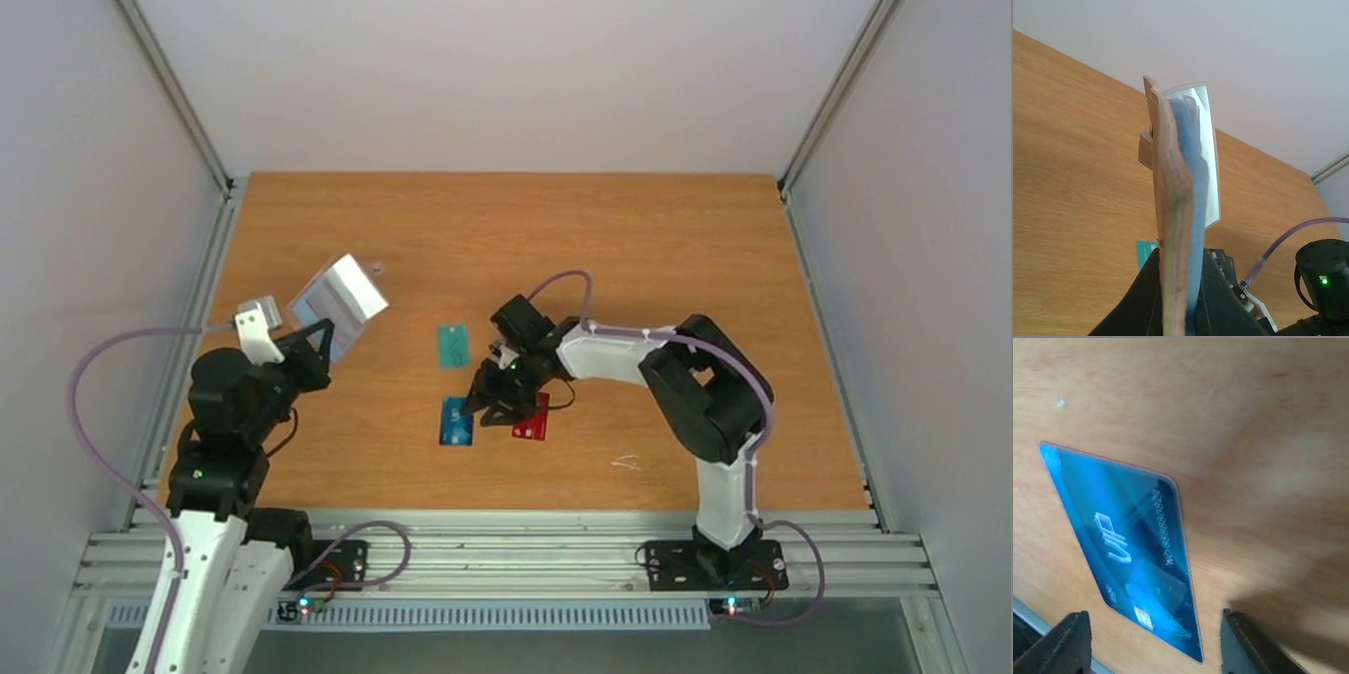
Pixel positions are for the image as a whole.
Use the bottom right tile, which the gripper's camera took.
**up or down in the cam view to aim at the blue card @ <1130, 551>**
Up

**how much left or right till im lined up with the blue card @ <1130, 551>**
0.8 cm to the left

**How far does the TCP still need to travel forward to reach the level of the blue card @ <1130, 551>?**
2.3 cm

